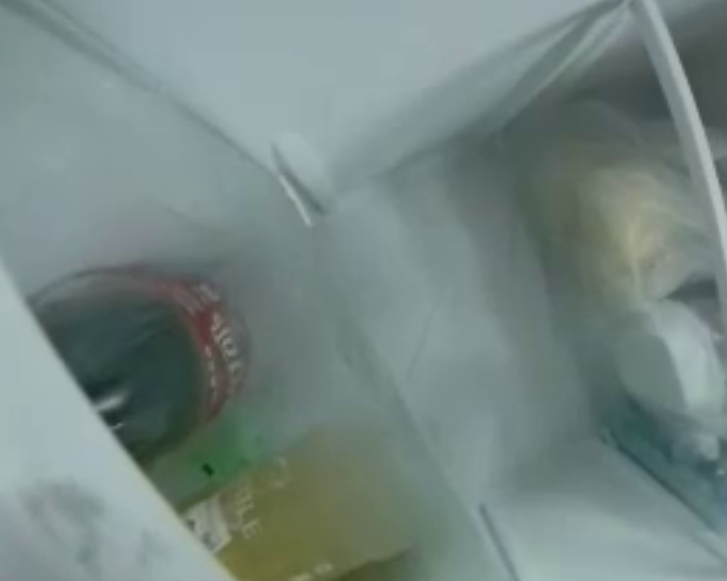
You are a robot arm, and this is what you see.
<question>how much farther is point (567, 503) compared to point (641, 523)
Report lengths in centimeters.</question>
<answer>Depth difference is 8.8 centimeters.</answer>
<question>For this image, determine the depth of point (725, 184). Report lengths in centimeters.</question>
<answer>Around 28.2 centimeters.</answer>
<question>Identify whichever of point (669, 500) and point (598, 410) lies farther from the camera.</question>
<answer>Point (598, 410), I'd say.</answer>
